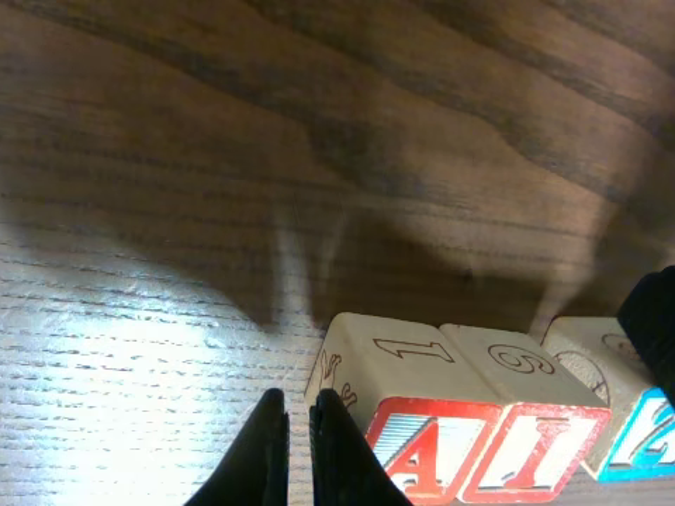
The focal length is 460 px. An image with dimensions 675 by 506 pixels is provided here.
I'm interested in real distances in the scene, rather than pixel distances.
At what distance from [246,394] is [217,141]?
6.3 cm

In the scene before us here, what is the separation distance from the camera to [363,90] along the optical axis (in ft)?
0.297

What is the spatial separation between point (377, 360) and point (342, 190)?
0.037 meters

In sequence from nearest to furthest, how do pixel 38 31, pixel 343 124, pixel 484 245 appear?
pixel 38 31 → pixel 343 124 → pixel 484 245

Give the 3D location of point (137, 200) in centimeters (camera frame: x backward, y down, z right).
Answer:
(-8.6, -1.0, -3.9)

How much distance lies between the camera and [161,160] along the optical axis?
8.4 cm

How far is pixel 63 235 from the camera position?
0.275 ft

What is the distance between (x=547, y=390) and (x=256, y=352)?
0.218 ft

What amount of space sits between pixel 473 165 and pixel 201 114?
0.060 meters

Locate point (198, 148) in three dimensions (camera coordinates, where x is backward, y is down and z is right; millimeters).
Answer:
(-85, -20, -27)

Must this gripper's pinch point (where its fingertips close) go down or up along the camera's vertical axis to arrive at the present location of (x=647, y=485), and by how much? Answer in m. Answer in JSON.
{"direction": "down", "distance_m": 0.059}

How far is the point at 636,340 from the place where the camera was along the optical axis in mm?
114

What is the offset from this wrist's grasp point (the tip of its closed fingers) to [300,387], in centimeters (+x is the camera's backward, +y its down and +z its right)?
(-2.3, 0.1, 0.0)

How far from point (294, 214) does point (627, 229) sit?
0.092 meters

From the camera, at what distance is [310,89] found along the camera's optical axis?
0.286 ft

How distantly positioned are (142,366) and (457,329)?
0.257 ft

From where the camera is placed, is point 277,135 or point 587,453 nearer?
point 277,135

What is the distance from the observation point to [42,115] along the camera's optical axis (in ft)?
0.245

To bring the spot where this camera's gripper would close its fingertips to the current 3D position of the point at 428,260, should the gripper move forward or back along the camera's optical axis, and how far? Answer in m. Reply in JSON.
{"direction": "forward", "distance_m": 0.018}

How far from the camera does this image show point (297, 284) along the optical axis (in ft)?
0.343

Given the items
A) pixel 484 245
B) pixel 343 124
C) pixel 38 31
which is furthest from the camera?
pixel 484 245

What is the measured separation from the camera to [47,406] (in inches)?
3.85

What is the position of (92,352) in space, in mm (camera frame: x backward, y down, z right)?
(-96, 22, -54)

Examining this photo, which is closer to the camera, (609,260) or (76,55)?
(76,55)

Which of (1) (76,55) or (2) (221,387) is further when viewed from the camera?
(2) (221,387)

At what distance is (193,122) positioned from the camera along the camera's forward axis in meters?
0.083

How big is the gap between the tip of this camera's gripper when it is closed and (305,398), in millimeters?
25
